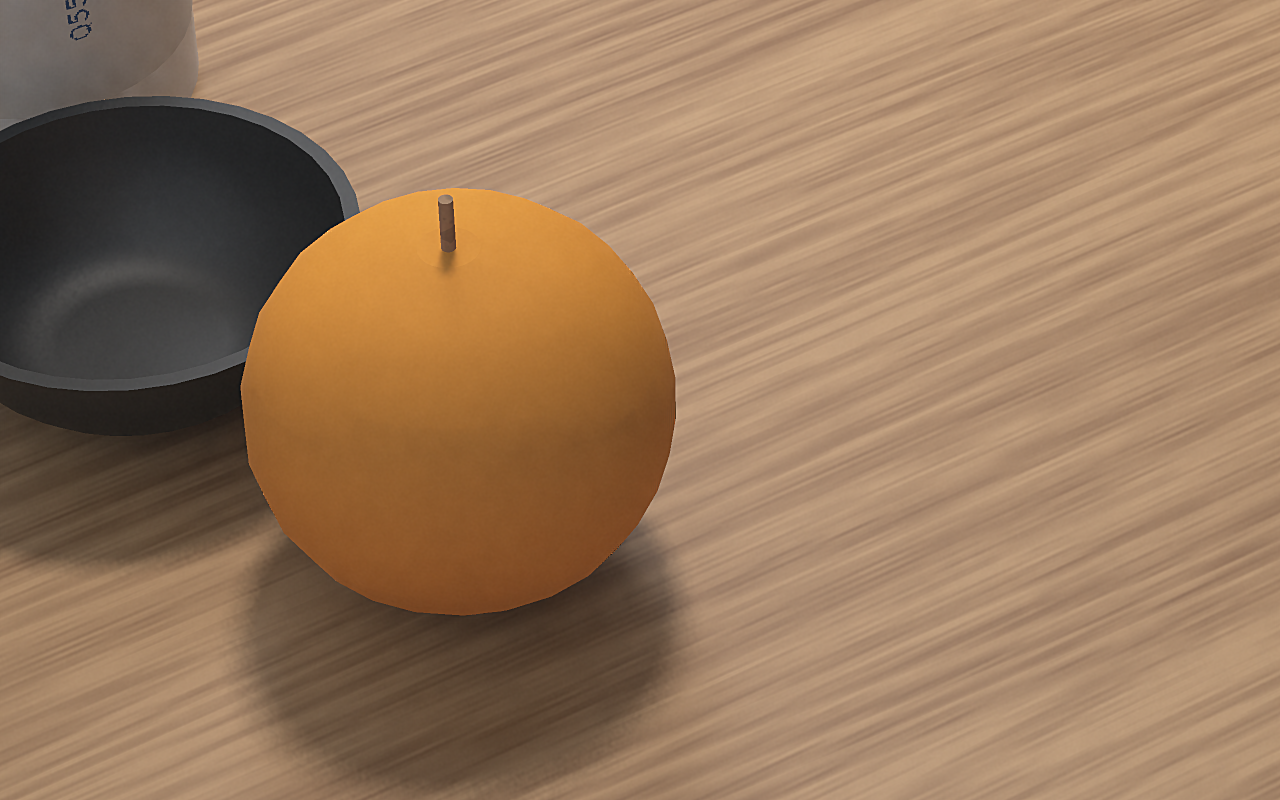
Prompt: At what distance from the camera does the bowl near (x=148, y=255) appear (millimeters)? Number only.
Response: 790

Prompt: Camera-to-spot at pixel (x=221, y=353) range (millimeters)? Number only.
Response: 771

Prompt: From where this photo was taken, how far away is the spot at pixel (x=172, y=417) (millimeters)? Number only.
Response: 737

